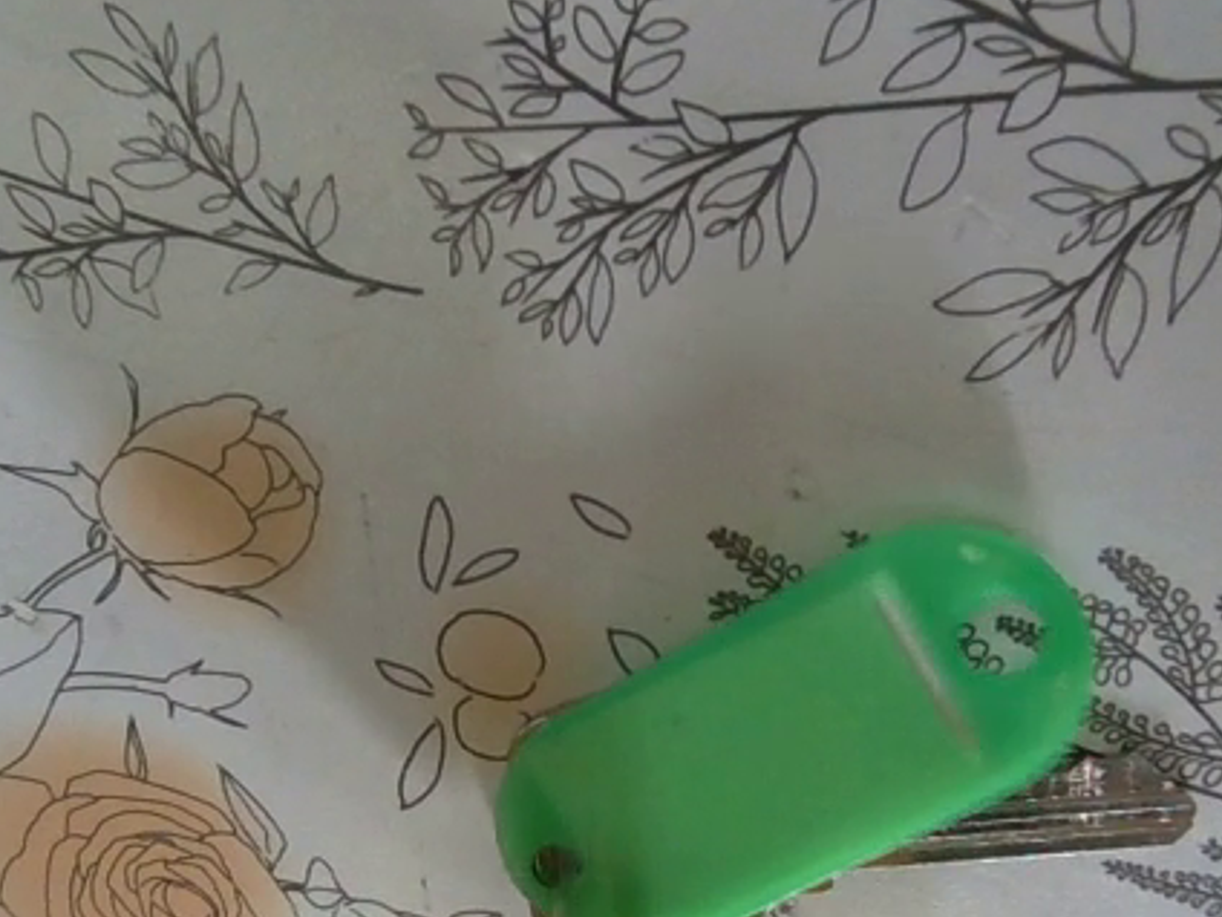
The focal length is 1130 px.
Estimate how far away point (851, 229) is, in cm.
8.0
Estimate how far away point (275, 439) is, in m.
0.09
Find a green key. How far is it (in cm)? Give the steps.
Pixel: (825, 728)
Endpoints: (514, 880), (1076, 599)
Size in the image = sqrt((1076 - 514)^2 + (880 - 599)^2) = 628 px
Actual size: about 5.0 cm
Distance from the camera = focal length * actual size / size in the image = 1130 * 5.0 / 628 = 9.0 cm
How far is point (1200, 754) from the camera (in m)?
0.09
